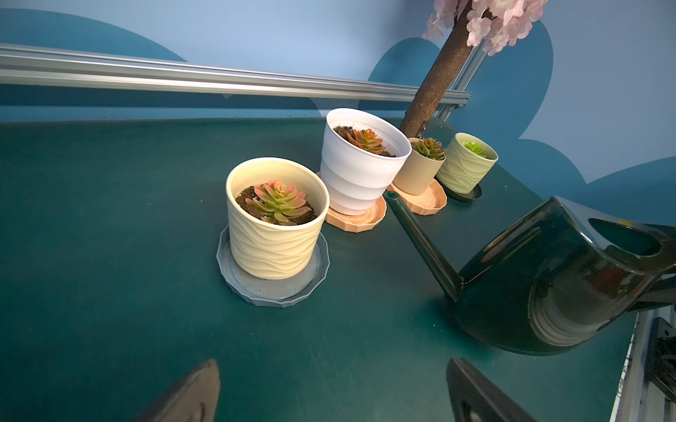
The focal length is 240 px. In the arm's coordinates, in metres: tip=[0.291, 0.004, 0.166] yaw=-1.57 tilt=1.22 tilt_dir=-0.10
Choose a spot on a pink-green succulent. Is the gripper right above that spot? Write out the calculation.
Pink-green succulent: pixel (279, 201)
Going straight down, the gripper lands at: (286, 411)
Offset right in the picture: about -0.040 m
Offset up in the picture: about 0.160 m
Picture right, in the arm's axes = (cos(yaw), sin(yaw)) = (cos(-1.57), sin(-1.57)) = (0.001, -1.000)
Picture up, in the arm's axes = (-sin(yaw), cos(yaw)) = (1.000, 0.001)
Move = offset right * picture right + offset up * picture up = -0.040 * (0.001, -1.000) + 0.160 * (1.000, 0.001) = (0.160, 0.040) m
New position = tip + move = (0.291, 0.004) + (0.160, 0.040) = (0.451, 0.044) m
Distance to move = sqrt(0.160^2 + 0.040^2) = 0.165 m
Lined up (within 0.02 m)? 0.165 >= 0.02, so no
